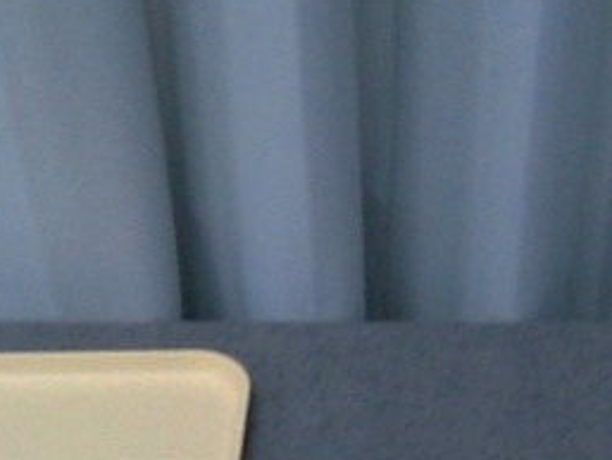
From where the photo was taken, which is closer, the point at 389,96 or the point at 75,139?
the point at 75,139

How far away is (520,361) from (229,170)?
0.636 ft

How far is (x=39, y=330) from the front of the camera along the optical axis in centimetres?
56.4

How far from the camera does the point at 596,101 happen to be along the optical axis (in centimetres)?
52.4

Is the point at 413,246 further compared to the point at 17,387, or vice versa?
the point at 413,246

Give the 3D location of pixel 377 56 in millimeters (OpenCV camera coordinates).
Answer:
(39, -93, 524)

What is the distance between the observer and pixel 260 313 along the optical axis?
1.886 feet

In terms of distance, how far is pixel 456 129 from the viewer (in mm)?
528

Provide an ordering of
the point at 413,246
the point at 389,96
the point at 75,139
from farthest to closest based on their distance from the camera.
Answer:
the point at 413,246 > the point at 389,96 > the point at 75,139

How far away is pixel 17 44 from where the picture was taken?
0.48 m

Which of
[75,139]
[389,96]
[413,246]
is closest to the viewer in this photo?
[75,139]

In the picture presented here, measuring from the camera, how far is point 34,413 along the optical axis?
495mm

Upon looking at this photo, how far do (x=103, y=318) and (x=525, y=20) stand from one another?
291 mm

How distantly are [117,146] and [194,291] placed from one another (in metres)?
0.11

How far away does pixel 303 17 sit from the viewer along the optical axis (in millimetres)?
480

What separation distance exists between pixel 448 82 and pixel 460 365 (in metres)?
0.15

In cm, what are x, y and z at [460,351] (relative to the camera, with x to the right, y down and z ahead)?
(8.8, 6.9, 53.4)

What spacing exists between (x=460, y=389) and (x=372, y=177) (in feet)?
0.44

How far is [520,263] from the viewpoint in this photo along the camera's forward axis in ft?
1.78

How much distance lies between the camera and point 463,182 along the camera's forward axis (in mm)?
540

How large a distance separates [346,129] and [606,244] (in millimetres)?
178

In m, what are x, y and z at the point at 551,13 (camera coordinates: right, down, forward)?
(0.122, -0.107, 0.477)

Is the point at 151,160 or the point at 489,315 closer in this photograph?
the point at 151,160
